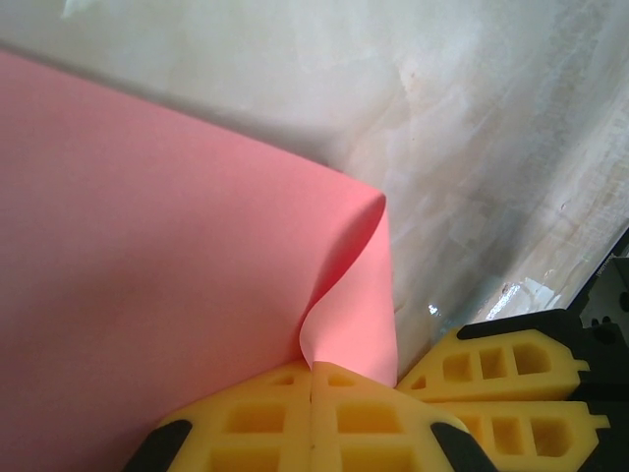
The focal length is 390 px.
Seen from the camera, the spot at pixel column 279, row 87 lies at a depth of 5 centimeters.
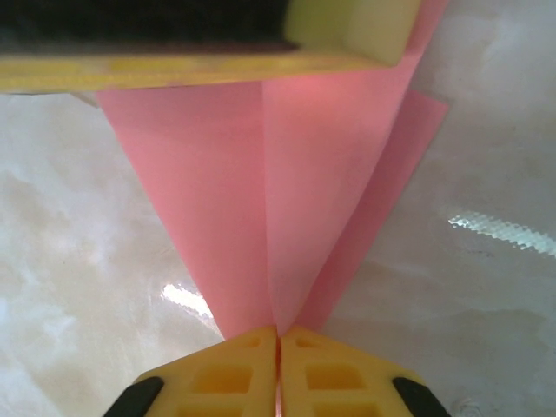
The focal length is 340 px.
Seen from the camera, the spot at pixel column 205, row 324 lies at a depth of 10 centimeters.
